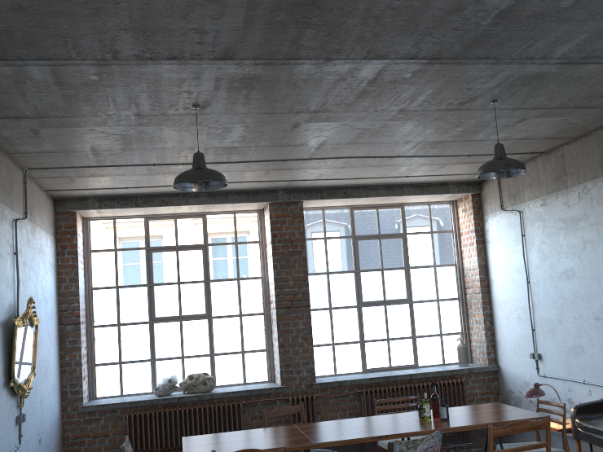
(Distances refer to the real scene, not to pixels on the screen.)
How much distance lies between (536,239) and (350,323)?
11.7ft

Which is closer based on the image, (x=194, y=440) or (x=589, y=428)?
(x=194, y=440)

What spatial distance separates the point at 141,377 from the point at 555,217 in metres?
6.79

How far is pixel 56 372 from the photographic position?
10376 millimetres

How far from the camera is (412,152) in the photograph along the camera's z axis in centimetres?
939

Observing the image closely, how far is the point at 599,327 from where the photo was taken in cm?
883

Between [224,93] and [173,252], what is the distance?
599 centimetres

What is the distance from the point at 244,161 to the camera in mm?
9233

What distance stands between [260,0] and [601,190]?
651 centimetres

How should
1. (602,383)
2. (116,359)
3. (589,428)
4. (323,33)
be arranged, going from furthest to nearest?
(116,359), (602,383), (589,428), (323,33)

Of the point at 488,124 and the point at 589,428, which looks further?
the point at 488,124

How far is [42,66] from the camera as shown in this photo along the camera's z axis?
5427mm

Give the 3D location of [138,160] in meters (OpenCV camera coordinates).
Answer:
(-1.95, -0.79, 8.73)

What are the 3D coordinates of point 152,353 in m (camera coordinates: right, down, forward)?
(-2.38, 2.05, 11.68)

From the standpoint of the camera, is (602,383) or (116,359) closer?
(602,383)

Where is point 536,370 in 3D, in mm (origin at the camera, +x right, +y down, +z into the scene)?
(3451, 2129, 10485)

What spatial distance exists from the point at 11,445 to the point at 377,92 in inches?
200

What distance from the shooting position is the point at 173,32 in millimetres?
3737

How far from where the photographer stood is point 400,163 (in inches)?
396

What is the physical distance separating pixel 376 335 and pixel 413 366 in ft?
2.76

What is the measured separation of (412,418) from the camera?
21.8 feet

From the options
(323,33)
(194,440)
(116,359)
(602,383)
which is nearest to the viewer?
(323,33)

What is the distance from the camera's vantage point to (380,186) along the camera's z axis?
11.8m
